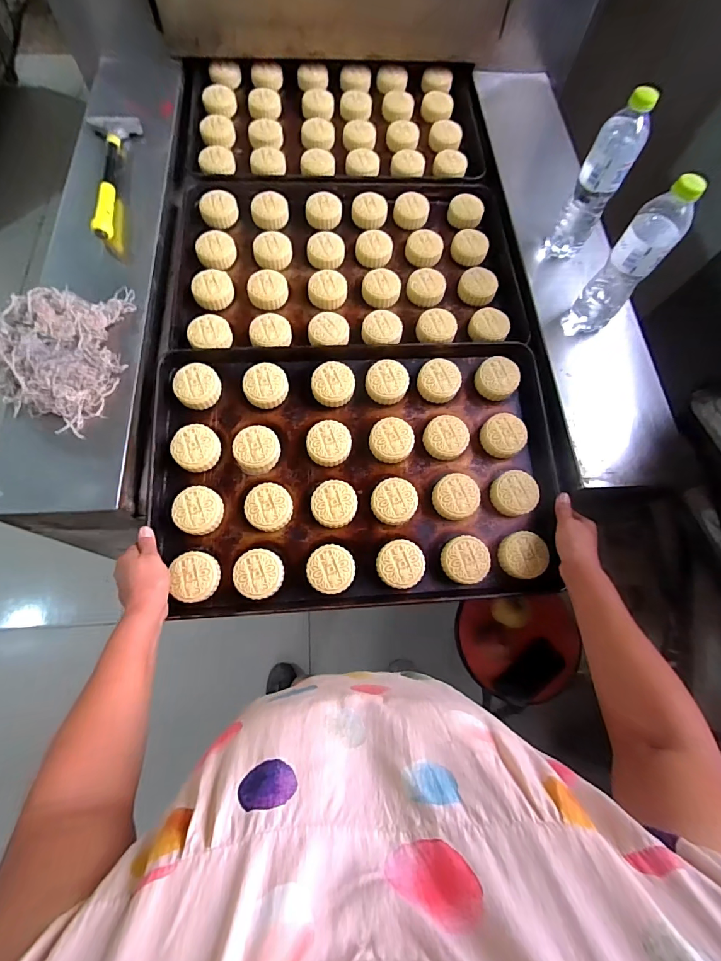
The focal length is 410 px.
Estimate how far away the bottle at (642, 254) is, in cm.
58.7
